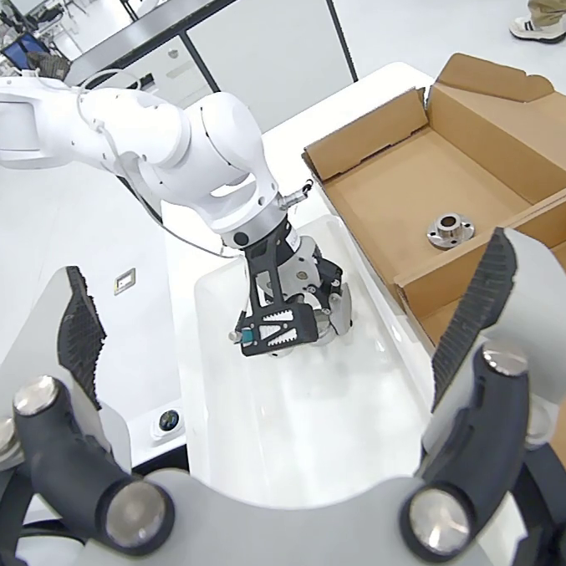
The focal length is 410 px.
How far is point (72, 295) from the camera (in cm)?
10.4
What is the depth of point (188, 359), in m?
0.55
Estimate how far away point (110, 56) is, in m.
1.02
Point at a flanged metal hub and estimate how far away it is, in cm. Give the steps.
Location: (448, 230)
Endpoints: (430, 241), (468, 220)
Size in pixels = sqrt((468 - 430)^2 + (241 - 220)^2) = 43 px
Real size ≈ 5.3 cm
Depth = focal length * real size / size in pixels = 410 * 5.3 / 43 = 50.5 cm
